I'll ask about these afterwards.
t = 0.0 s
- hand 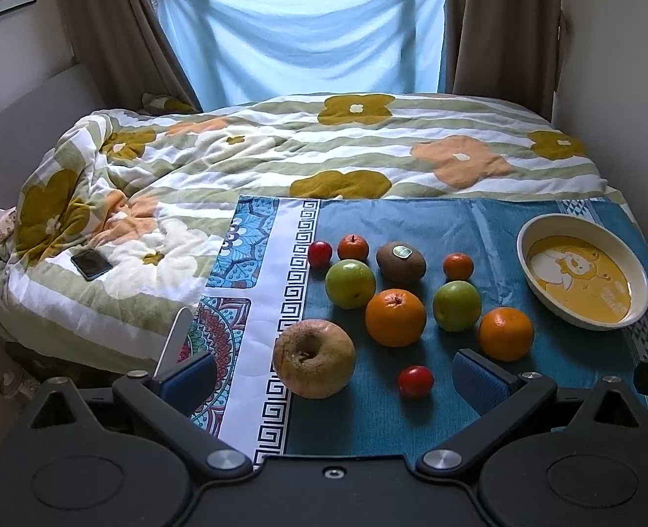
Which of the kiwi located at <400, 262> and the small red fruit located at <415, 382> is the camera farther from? The kiwi.
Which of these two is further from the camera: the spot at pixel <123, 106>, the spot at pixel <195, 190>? The spot at pixel <123, 106>.
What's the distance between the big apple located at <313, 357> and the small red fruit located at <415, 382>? 9.6 centimeters.
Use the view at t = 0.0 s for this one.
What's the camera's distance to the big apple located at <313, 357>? 30.9 centimeters.
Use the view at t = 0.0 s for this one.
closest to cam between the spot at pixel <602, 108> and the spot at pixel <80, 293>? The spot at pixel <80, 293>.
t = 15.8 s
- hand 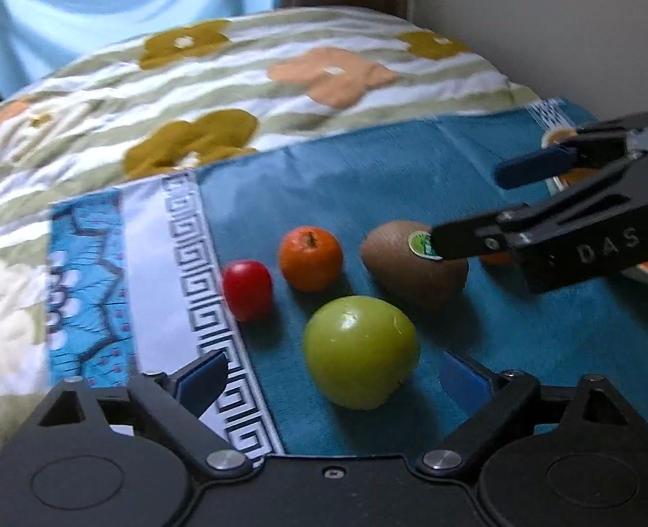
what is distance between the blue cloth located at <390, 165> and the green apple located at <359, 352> 19.2 centimeters.
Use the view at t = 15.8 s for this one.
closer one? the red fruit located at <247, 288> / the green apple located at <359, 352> The green apple.
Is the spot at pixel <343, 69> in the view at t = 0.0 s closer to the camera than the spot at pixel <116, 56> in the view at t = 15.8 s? No.
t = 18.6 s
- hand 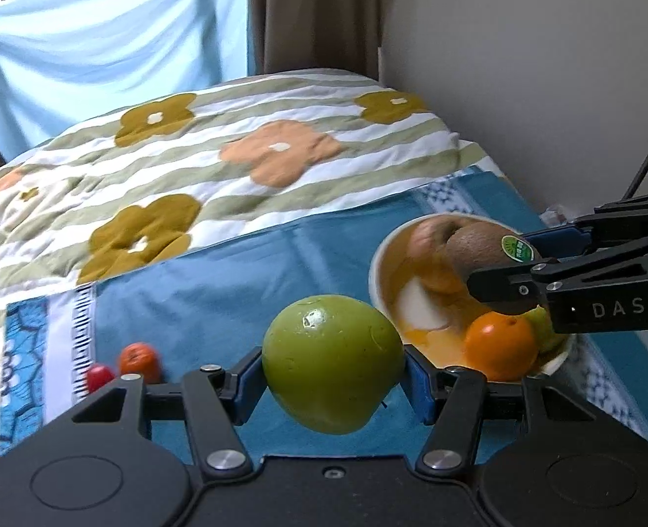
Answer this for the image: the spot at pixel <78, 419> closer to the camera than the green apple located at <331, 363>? Yes.
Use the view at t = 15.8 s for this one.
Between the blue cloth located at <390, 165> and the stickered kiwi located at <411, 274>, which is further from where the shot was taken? The blue cloth.
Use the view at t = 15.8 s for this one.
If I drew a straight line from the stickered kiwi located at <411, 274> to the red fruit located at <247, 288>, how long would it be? 9.1 centimeters.
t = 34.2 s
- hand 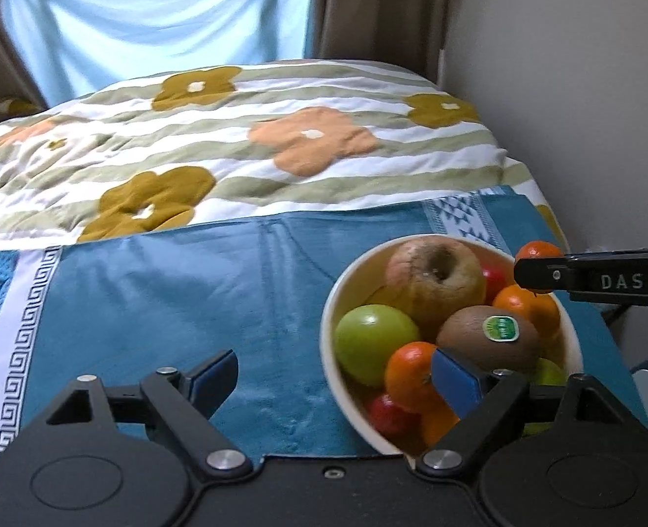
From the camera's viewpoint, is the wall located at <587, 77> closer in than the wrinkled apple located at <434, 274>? No.
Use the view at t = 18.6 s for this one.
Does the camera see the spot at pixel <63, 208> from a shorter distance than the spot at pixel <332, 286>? No.
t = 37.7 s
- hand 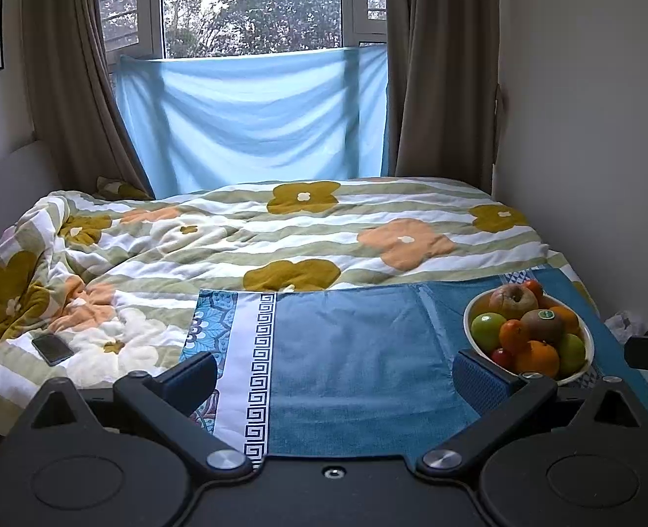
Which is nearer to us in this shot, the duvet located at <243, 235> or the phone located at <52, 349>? The phone.
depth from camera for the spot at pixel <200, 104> 156.7 centimeters.
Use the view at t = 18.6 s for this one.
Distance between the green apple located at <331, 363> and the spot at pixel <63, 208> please 93.7 centimeters.
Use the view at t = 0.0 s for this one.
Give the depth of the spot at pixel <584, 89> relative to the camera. 106.4 centimeters.
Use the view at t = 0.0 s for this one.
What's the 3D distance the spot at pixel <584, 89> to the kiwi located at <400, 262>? 134.6 centimeters.
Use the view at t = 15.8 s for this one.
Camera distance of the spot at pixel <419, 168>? 29.9 centimeters.
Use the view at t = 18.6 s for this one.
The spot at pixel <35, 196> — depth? 76.1 centimeters.
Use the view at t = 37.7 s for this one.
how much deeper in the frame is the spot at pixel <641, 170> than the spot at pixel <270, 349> 24.8 centimeters.
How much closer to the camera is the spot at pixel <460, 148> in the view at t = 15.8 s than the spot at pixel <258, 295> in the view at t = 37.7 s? 27.3 centimeters.
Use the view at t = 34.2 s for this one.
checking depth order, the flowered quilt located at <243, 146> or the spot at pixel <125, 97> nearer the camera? The flowered quilt located at <243, 146>.
